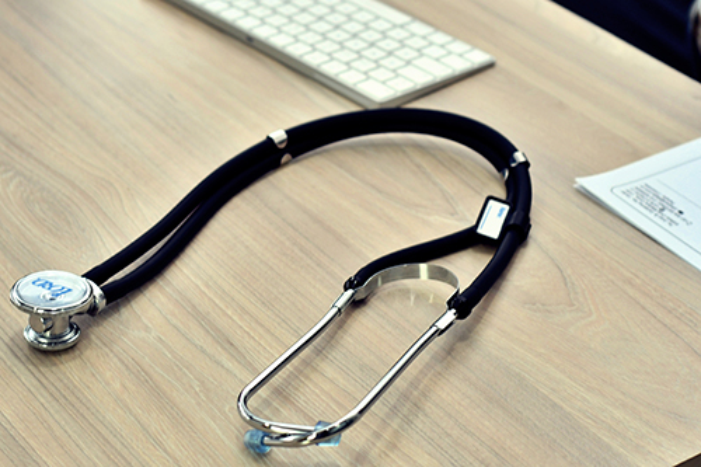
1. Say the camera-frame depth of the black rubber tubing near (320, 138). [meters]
0.743 meters
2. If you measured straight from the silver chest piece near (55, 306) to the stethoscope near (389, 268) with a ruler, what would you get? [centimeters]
19.2 centimeters
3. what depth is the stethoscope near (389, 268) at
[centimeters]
62.9 centimeters
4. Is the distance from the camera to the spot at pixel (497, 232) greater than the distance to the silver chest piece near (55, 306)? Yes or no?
yes
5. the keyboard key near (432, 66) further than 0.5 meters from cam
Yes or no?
yes
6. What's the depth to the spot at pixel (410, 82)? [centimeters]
79.8 centimeters
